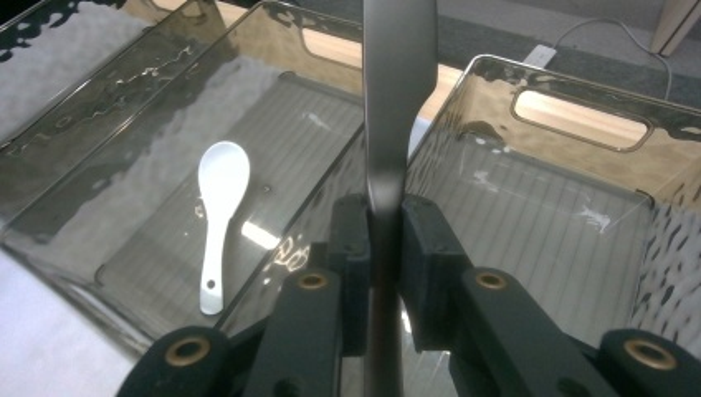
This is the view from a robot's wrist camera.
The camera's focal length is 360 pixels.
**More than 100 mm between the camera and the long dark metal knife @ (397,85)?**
Nope.

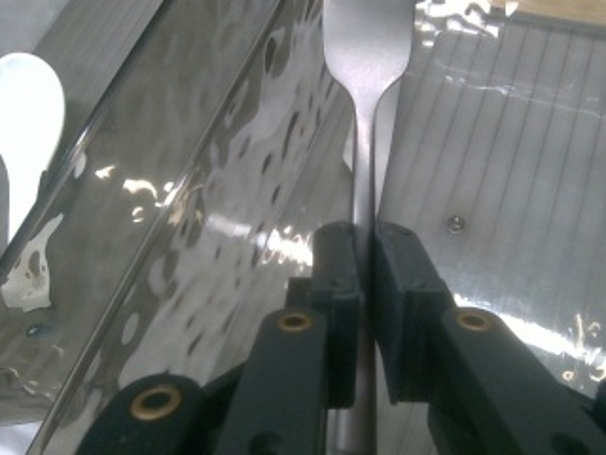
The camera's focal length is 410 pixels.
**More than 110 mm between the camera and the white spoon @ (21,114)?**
Yep.

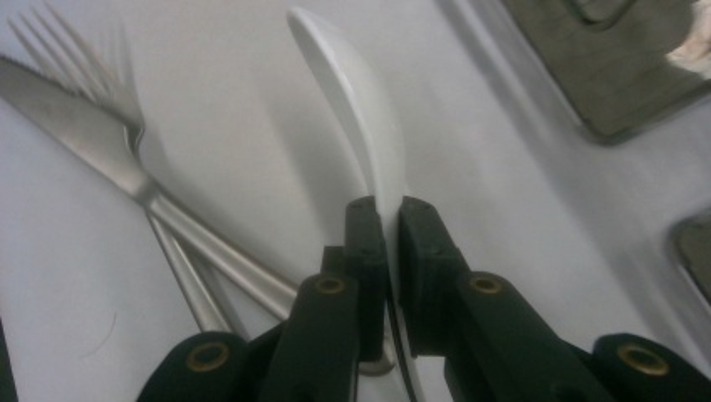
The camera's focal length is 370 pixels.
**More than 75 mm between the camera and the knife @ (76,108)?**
Yep.

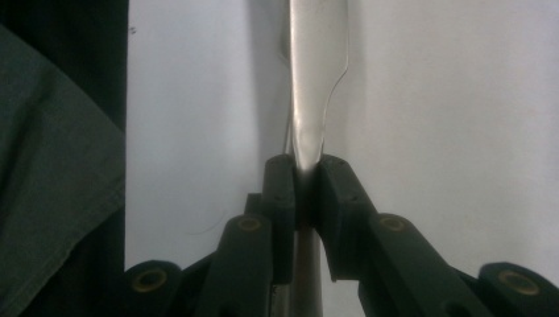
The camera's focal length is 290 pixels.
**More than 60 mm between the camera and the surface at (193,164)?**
Yep.

